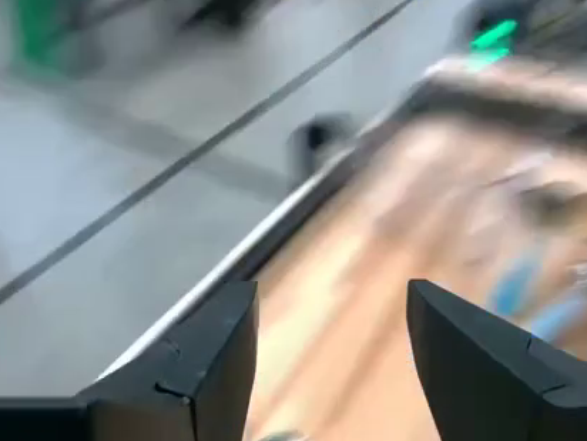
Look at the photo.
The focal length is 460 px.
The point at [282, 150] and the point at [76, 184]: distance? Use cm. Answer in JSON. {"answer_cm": 98.6}
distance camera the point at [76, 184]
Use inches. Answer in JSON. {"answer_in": 85.4}
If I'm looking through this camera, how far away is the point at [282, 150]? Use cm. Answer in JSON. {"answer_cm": 218.1}
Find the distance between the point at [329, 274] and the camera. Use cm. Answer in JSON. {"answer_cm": 44.5}
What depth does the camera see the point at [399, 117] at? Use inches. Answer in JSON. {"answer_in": 24.4}
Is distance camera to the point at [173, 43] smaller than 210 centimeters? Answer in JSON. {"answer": false}
